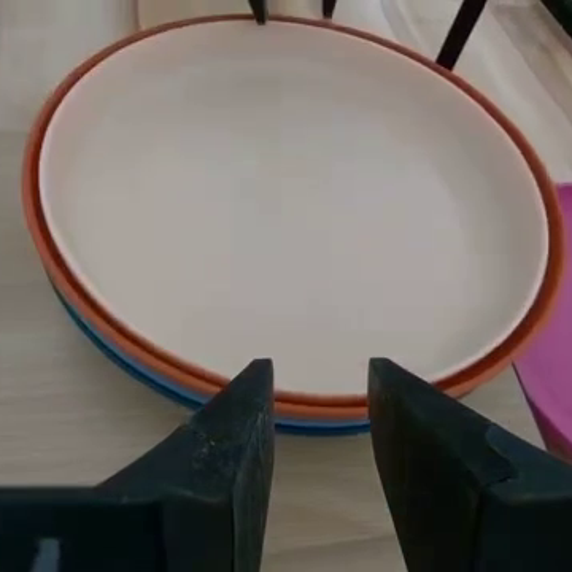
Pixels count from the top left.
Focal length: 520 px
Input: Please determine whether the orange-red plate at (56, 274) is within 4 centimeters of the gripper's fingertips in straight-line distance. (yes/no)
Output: no
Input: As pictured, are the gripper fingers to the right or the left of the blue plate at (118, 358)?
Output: right
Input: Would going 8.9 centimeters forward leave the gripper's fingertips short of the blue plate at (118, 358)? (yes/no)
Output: no
